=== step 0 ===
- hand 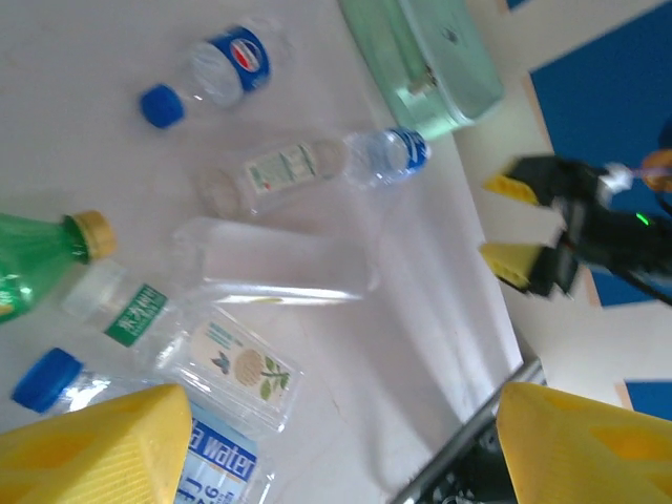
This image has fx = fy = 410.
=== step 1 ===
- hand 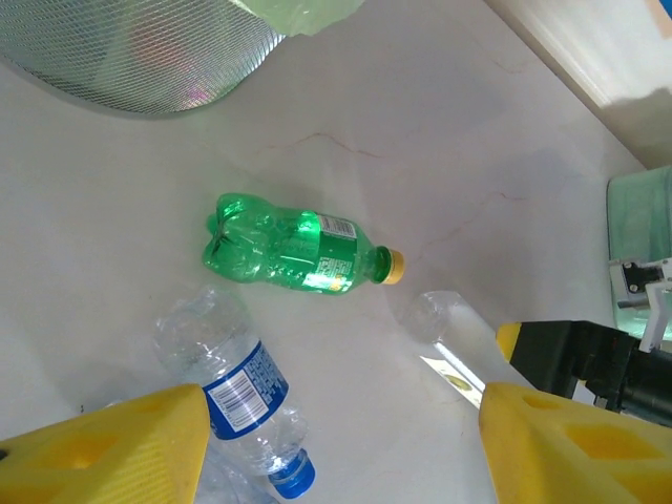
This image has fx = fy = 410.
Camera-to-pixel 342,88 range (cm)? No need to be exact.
about 39 cm
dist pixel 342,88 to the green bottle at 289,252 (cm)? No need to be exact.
about 19 cm
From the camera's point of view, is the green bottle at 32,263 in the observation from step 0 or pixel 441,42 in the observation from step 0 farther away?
pixel 441,42 in the observation from step 0
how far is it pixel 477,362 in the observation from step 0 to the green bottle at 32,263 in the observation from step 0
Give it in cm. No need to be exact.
about 56 cm
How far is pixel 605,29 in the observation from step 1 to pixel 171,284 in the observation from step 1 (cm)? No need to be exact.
about 62 cm
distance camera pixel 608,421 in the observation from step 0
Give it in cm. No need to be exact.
about 7 cm
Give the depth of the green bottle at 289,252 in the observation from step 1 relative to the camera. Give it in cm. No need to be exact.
about 28 cm
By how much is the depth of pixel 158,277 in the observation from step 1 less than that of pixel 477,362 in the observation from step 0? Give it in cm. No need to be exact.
31 cm
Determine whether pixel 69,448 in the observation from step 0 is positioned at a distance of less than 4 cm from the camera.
nope
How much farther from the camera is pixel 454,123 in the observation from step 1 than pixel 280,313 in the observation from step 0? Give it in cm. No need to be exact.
9 cm
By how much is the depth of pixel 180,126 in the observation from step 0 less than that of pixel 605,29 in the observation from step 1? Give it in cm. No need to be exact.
19 cm
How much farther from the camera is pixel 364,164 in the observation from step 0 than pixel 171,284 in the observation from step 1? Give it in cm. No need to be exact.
19 cm
